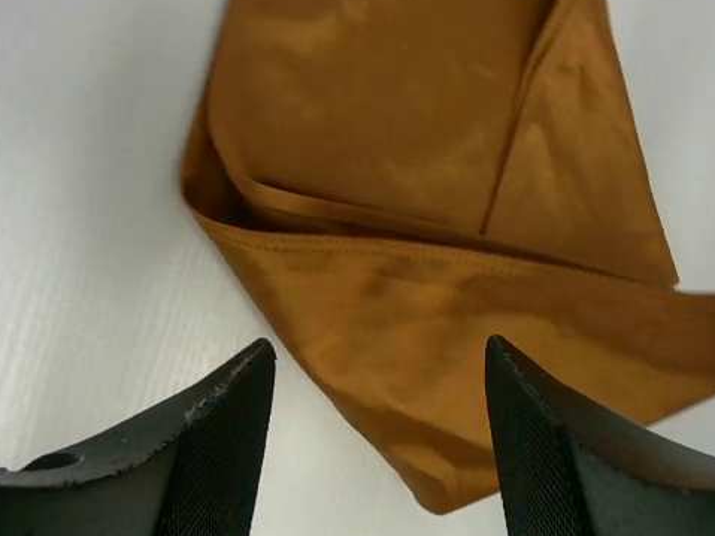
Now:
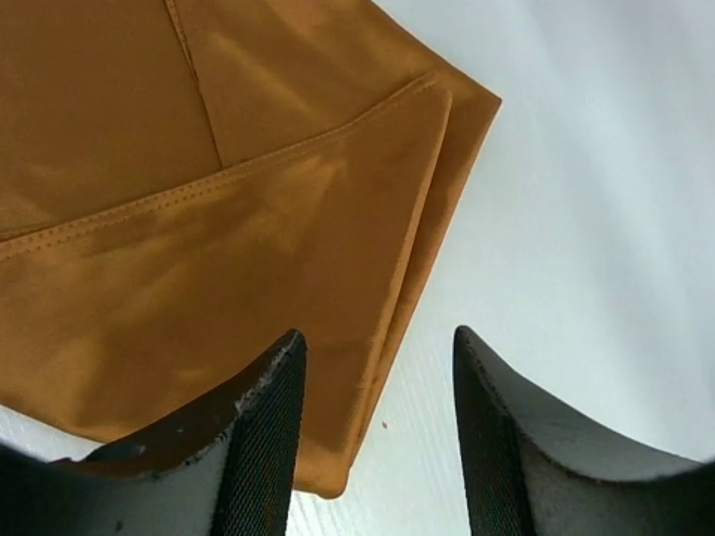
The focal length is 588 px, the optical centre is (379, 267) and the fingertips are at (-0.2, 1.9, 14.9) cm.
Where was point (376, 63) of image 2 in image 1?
[620, 207]
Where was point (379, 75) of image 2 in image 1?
[618, 217]
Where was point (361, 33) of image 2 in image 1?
[622, 181]
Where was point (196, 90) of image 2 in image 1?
[502, 160]
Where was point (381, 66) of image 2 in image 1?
[622, 211]
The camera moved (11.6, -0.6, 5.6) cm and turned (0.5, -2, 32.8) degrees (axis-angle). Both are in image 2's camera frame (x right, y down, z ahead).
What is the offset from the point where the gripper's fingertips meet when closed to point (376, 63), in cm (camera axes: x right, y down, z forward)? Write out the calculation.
Match in image 1: (620, 207)
Lens distortion: small
Without the rotation = (620, 207) rotated by (-0.5, 2, -32.8) degrees = (572, 83)
Shift in x = 572 − 376 = 196 px
Pixels from centre = 572 − 379 = 193 px
Depth = (focal length × move right − pixels from centre × move ahead) / shift = (588 × 11.6 − 193 × 5.6) / 196 = (6820.8 − 1080.8) / 196 = 5740 / 196 = 29.3 cm
Right of the camera = (x − centre x) × depth / focal length = (376 − 379) × 29.3 / 588 = -0.1 cm
Down from the camera = (y − centre y) × depth / focal length = (63 − 267) × 29.3 / 588 = -10.2 cm
From the fingertips = (right, down, depth) − fingertips = (-0.1, -10.2, 29.3) − (-0.2, 1.9, 14.9) = (0.1, -12.1, 14.4) cm
Between the fingers? no
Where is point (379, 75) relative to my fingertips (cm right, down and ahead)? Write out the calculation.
Match in image 1: (618, 217)
Lens distortion: small
Without the rotation = (618, 217) rotated by (-0.5, 2, -32.8) degrees = (576, 93)
Shift in x = 576 − 379 = 197 px
Pixels from centre = 576 − 379 = 197 px
Depth = (focal length × move right − pixels from centre × move ahead) / shift = (588 × 11.6 − 197 × 5.6) / 197 = (6820.8 − 1103.2) / 197 = 5717.6 / 197 = 29.0 cm
Right of the camera = (x − centre x) × depth / focal length = (379 − 379) × 29.0 / 588 = 0.0 cm
Down from the camera = (y − centre y) × depth / focal length = (75 − 267) × 29.0 / 588 = -9.5 cm
From the fingertips = (right, down, depth) − fingertips = (0.0, -9.5, 29.0) − (-0.2, 1.9, 14.9) = (0.2, -11.4, 14.1) cm
Between the fingers? no
